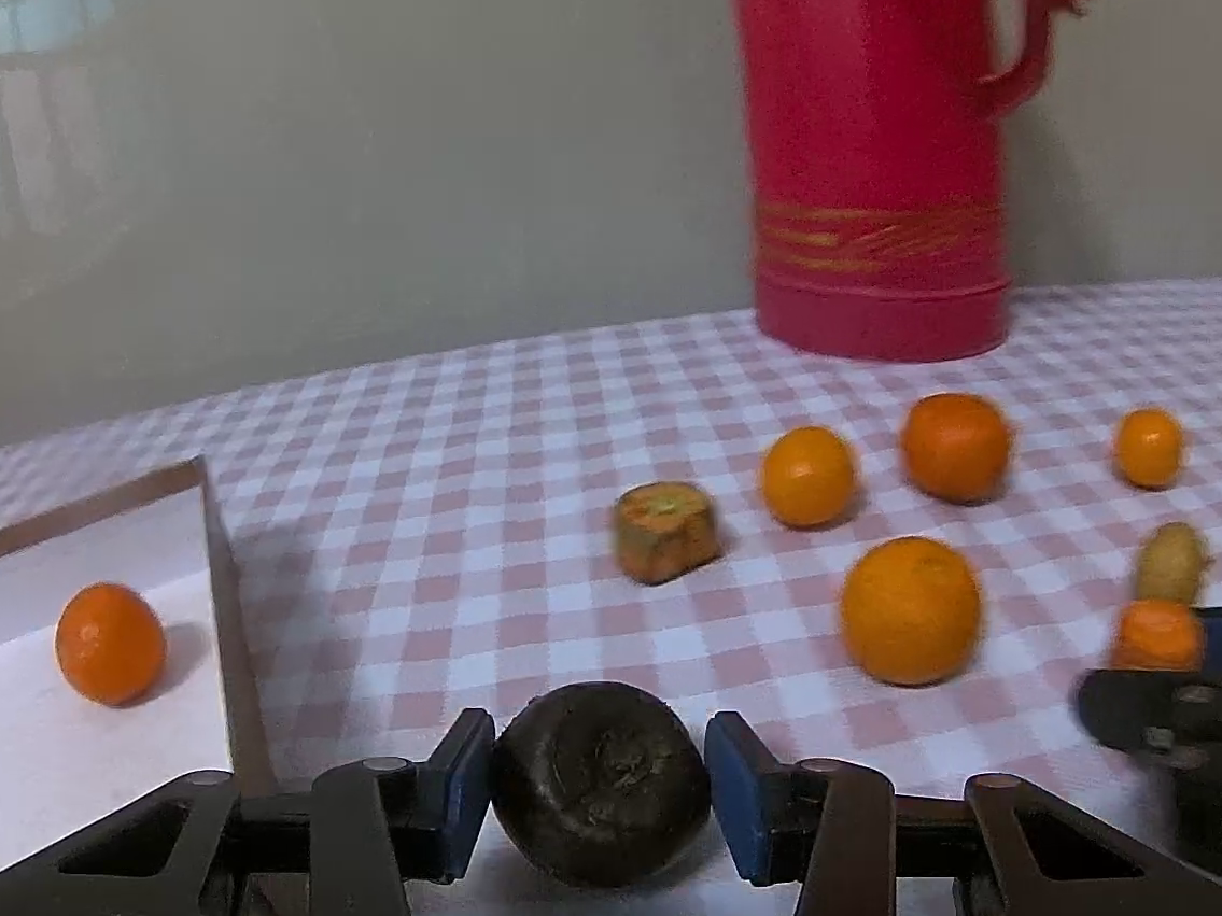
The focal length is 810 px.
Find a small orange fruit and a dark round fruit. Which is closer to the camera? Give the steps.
Small orange fruit: pixel (911, 596), depth ≈ 18.4 cm
Dark round fruit: pixel (600, 786), depth ≈ 13.4 cm
Compare the depths: 13.4 < 18.4
Closer: dark round fruit
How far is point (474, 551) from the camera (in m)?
0.281
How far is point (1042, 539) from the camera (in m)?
0.242
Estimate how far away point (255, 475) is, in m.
0.362
